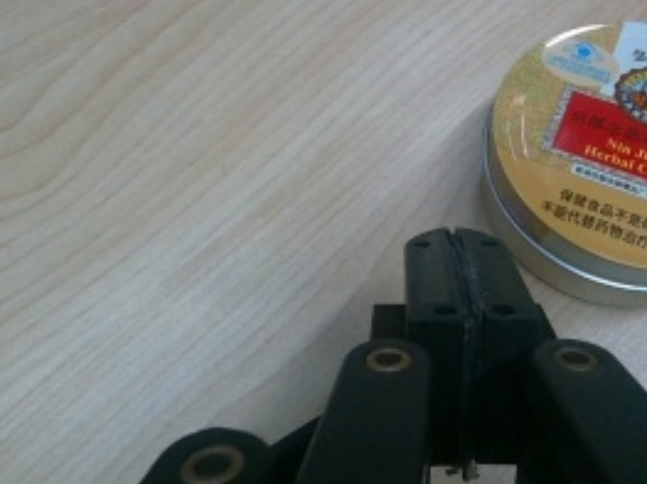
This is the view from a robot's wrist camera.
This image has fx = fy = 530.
(1) Let me know how far beyond the point at (15, 436) the point at (183, 173) sits along the viewing direction.
(A) 2.4 cm
(B) 1.2 cm
Solution: (A)
(2) Need to know the nearer one: the point at (461, 94) or the tin near (643, 158).
(A) the tin near (643, 158)
(B) the point at (461, 94)
Solution: (A)
(3) How far does the camera sit from the point at (357, 251)?
(A) 7.0 cm
(B) 13.7 cm
Solution: (B)
